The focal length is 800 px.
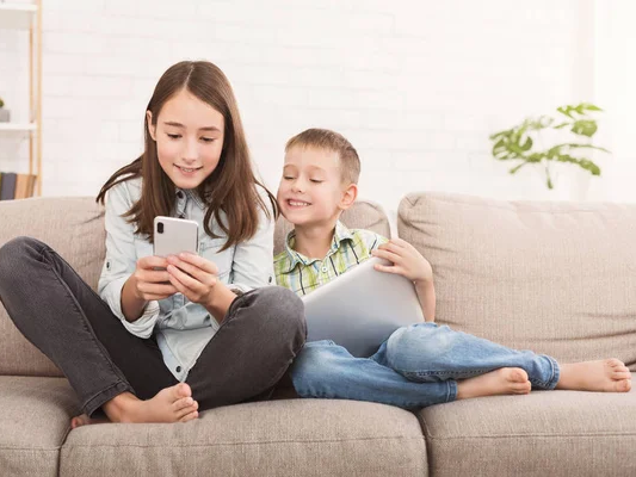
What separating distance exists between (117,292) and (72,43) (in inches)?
82.1

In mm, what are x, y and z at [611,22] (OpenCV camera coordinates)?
(1340, -989, 3689)

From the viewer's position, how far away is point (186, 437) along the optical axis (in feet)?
4.33

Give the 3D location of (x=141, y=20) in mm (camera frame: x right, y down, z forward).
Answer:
(-748, -922, 3394)

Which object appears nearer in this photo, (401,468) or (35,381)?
(401,468)

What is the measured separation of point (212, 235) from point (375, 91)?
6.78ft

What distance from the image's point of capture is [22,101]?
3327mm

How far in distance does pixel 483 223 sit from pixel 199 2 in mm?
1997

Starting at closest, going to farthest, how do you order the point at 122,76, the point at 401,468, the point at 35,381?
the point at 401,468 → the point at 35,381 → the point at 122,76

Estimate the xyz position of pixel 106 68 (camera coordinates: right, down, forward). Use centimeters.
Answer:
(-89, -72, 338)

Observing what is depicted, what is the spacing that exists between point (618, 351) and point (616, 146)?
2072 mm

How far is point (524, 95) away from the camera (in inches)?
150

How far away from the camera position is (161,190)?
1.73 metres

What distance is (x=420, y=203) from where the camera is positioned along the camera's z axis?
6.63ft

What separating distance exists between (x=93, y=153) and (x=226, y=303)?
207cm

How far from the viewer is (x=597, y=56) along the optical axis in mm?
3730

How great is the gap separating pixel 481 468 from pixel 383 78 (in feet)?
8.35

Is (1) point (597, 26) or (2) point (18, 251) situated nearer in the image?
(2) point (18, 251)

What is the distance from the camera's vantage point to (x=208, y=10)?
3455 millimetres

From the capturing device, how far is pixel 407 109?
3670 millimetres

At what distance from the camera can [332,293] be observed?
155 cm

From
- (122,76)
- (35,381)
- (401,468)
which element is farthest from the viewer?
(122,76)

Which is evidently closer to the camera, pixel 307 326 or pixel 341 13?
pixel 307 326
